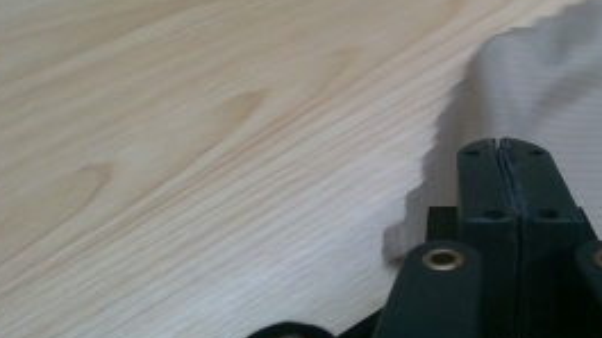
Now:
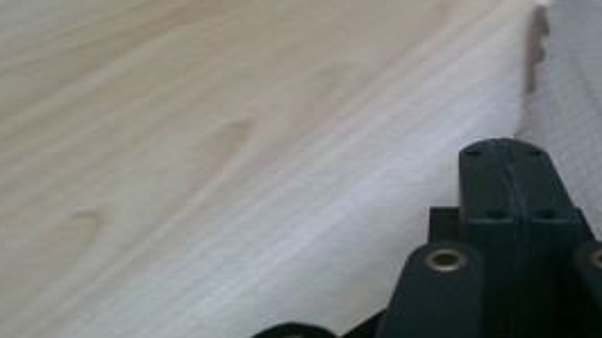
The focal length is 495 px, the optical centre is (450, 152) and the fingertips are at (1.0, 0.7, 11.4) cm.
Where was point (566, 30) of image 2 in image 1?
[571, 33]
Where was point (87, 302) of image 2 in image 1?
[88, 249]
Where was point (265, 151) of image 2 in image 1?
[276, 120]
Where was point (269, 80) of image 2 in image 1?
[285, 56]
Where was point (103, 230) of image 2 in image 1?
[110, 182]
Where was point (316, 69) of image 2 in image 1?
[331, 49]
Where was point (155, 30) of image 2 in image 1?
[180, 6]
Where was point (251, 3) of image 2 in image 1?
out of view
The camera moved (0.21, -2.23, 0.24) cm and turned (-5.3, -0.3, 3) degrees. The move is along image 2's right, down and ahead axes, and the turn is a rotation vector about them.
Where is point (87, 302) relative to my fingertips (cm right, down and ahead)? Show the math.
Same point in image 1: (88, 249)
Lens distortion: small
With the camera's turn undone = (88, 249) rotated by (5.3, 0.3, -3) degrees = (102, 220)
Parallax in y = 220 - 302 = -82 px
Pixels from centre = 220 - 152 = 68 px
Depth = (focal length × move down - pixels from centre × move ahead) / parallax = (495 × (-2.23) - 68 × 0.24) / (-82) = (-1103.85 - 16.32) / (-82) = -1120.17 / (-82) = 13.7 cm
Right of the camera ≈ -10.2 cm
Down from the camera ≈ 4.2 cm
Offset = (right, down, depth) - fingertips = (-10.2, 4.2, 13.7) - (1.0, 0.7, 11.4) = (-11.2, 3.5, 2.3) cm
Is that point where the fingertips would close? no
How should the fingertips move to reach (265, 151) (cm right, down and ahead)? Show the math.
Same point in image 1: (276, 120)
Lens distortion: small
With the camera's turn undone = (276, 120) rotated by (5.3, 0.3, -3) degrees = (275, 83)
Parallax in y = 83 - 151 = -68 px
Pixels from centre = 83 - 152 = -69 px
Depth = (focal length × move down - pixels from centre × move ahead) / parallax = (495 × (-2.23) - (-69) × 0.24) / (-68) = (-1103.85 - (-16.56)) / (-68) = -1087.29 / (-68) = 16.0 cm
Right of the camera = (x - centre x) × depth / focal length = (265 - 450) × 16.0 / 495 = -6.0 cm
Down from the camera = (y - centre y) × depth / focal length = (151 - 152) × 16.0 / 495 = 0.0 cm
Offset = (right, down, depth) - fingertips = (-6.0, 0.0, 16.0) - (1.0, 0.7, 11.4) = (-7.0, -0.7, 4.6) cm
Is that point where the fingertips would close? no
